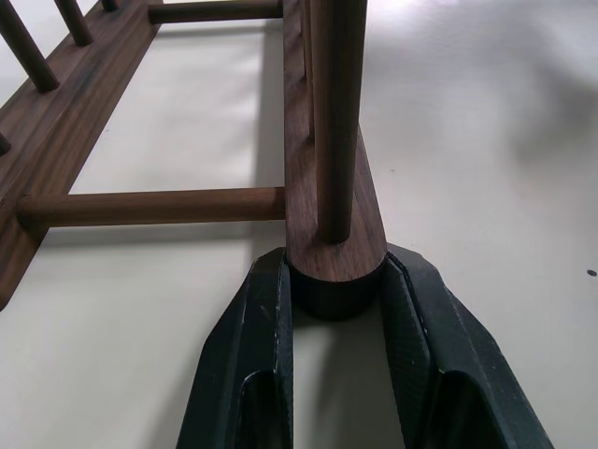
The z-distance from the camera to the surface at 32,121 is 12.9 cm.
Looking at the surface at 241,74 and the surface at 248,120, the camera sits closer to the surface at 248,120.
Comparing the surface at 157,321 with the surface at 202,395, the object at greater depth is the surface at 157,321.
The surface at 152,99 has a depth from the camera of 18.4 cm.
